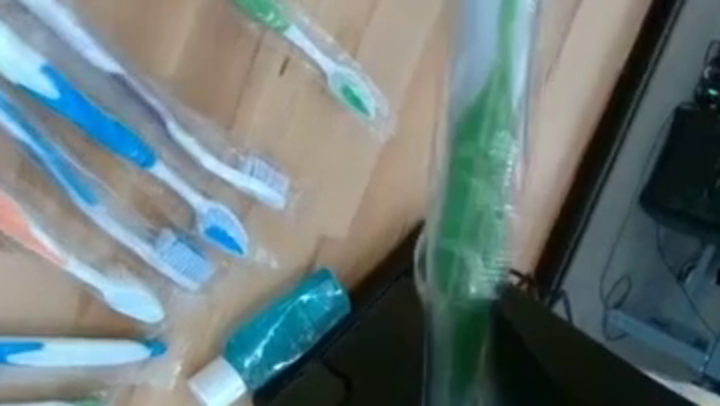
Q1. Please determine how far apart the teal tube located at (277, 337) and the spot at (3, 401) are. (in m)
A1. 0.123 metres

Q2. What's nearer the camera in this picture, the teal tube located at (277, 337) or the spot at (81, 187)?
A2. the spot at (81, 187)

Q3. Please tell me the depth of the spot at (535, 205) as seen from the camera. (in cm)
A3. 49.3 centimetres

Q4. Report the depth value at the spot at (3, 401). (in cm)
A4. 26.8 centimetres

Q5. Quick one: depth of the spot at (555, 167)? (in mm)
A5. 494 millimetres

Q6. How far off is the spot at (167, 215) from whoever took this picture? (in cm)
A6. 28.4 centimetres

